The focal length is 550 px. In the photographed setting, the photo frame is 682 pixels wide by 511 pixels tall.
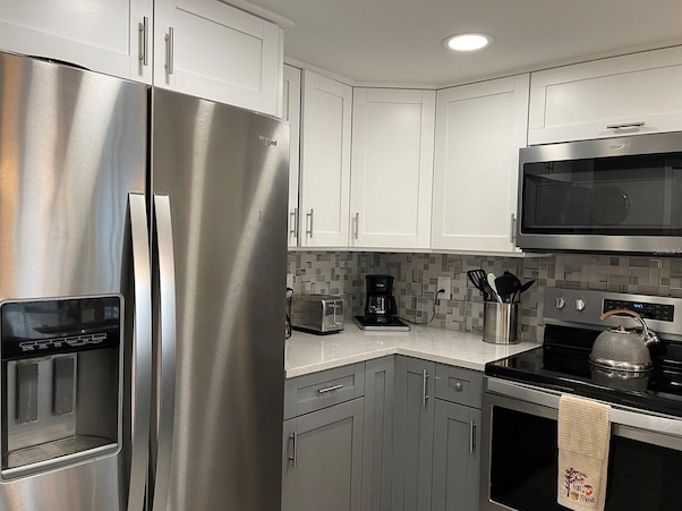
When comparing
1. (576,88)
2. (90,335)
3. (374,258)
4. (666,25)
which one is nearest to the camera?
(90,335)

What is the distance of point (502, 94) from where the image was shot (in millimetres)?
2442

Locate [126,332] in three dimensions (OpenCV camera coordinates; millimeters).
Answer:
(-512, 184, 1300)

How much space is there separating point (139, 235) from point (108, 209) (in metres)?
0.09

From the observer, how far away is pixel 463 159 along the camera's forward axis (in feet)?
8.43

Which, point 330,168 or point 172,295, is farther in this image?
point 330,168

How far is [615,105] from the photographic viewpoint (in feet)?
7.01

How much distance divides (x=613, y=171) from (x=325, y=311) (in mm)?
1338

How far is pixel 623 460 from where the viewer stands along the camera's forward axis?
179cm

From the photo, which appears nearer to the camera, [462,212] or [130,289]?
[130,289]

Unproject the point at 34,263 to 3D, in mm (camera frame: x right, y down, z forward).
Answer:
(-646, 17, 1145)

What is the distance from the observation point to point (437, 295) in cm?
298

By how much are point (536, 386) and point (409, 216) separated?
3.40 feet

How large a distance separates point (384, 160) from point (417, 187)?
0.68 ft

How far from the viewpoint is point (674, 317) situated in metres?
2.17

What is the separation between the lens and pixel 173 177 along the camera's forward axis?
54.6 inches

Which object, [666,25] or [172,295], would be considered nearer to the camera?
[172,295]

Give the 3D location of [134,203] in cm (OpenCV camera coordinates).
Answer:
(-49, -12, 129)

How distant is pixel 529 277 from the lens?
2671 mm

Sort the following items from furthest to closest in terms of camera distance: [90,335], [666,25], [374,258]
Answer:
[374,258]
[666,25]
[90,335]

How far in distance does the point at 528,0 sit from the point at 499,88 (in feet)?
2.47

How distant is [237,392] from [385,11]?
4.30 feet

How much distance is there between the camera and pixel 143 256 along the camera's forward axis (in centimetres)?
129
